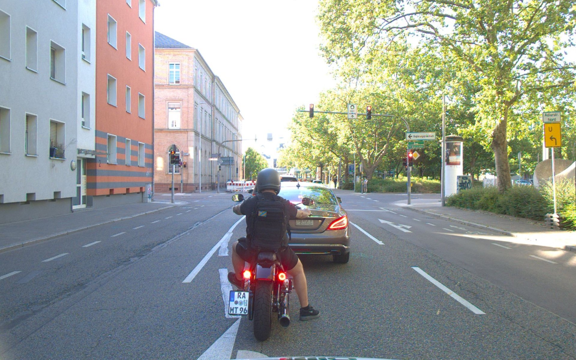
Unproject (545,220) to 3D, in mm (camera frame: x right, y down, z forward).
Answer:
(8650, 1426, 16556)

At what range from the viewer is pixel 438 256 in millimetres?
9898

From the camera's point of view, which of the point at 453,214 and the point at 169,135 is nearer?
the point at 453,214

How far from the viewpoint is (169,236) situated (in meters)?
13.2

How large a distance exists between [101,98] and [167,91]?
86.6 ft

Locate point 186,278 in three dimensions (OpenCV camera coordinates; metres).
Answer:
(-1.64, 1.49, 7.47)

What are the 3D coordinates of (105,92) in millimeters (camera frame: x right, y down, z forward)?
(-8834, -3820, 22850)

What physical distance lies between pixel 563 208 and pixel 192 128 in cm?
3804

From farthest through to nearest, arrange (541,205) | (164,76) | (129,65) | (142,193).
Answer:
(164,76) > (142,193) > (129,65) > (541,205)

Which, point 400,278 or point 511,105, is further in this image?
point 511,105

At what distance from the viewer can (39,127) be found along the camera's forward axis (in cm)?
1666

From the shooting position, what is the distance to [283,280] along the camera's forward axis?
4.36 metres

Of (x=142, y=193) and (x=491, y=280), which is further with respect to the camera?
(x=142, y=193)

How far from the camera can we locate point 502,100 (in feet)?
68.9

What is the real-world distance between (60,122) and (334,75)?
447 inches

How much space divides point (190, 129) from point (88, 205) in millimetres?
26730

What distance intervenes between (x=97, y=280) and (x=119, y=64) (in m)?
19.4

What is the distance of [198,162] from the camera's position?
50.9 metres

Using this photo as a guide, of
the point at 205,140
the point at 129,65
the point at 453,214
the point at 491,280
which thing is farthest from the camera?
the point at 205,140

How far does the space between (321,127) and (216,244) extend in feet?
196

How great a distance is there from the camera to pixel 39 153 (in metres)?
16.7

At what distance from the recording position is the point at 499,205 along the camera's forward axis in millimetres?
20293

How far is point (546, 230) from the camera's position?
14.4 m
